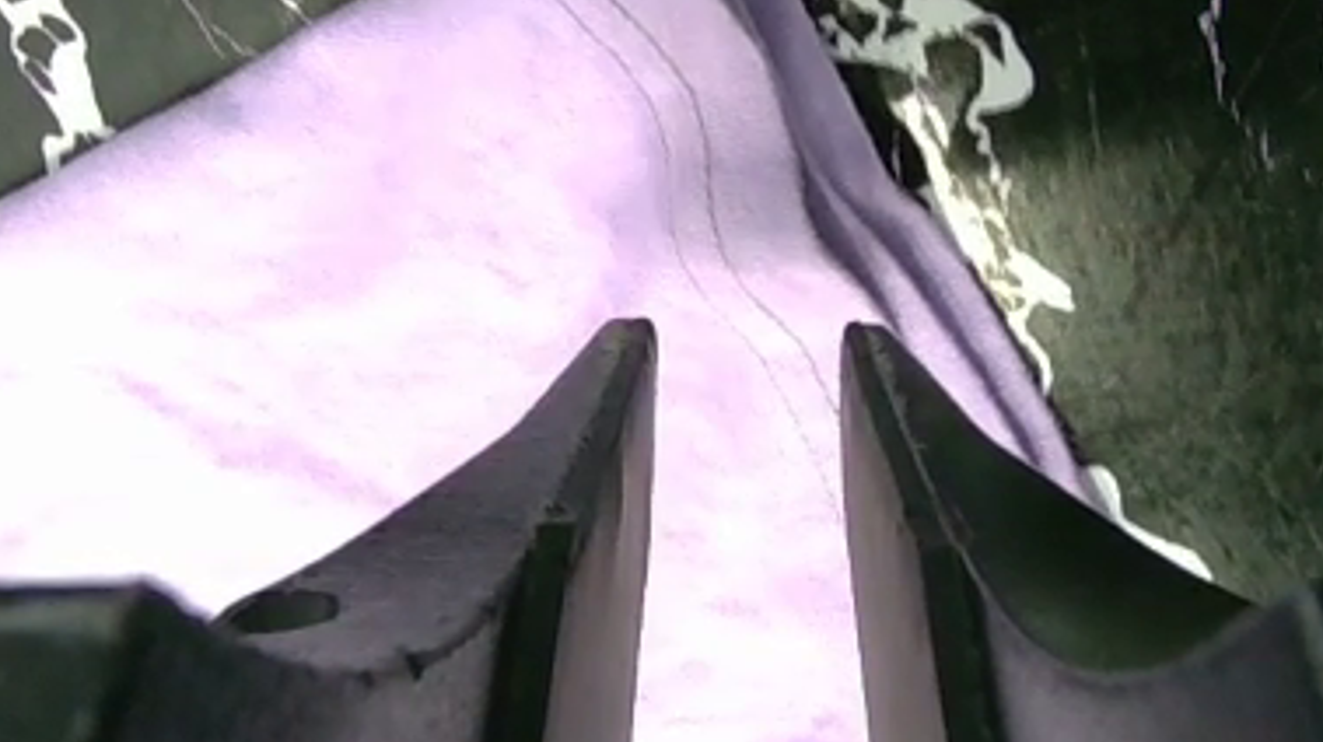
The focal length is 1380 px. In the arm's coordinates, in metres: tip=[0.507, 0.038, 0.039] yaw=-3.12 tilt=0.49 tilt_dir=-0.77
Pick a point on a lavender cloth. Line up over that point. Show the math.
Lavender cloth: pixel (222, 341)
Spot straight below the gripper: (808, 245)
Gap right in the image ≈ -0.100 m
Gap up in the image ≈ -0.042 m
Image right, in the arm's axes = (cos(yaw), sin(yaw)) = (cos(-3.12), sin(-3.12)) = (-1.000, -0.022)
Image up, in the arm's axes = (-sin(yaw), cos(yaw)) = (0.022, -1.000)
Move = gap right * image right + gap up * image up = -0.100 * (-1.000, -0.022) + (-0.042) * (0.022, -1.000) = (0.099, 0.044) m
Target = tip + move = (0.507, 0.038) + (0.099, 0.044) = (0.606, 0.082) m
Distance to move = sqrt(0.099^2 + 0.044^2) = 0.108 m
Already lined up (within 0.02 m)? 0.108 >= 0.02, so no
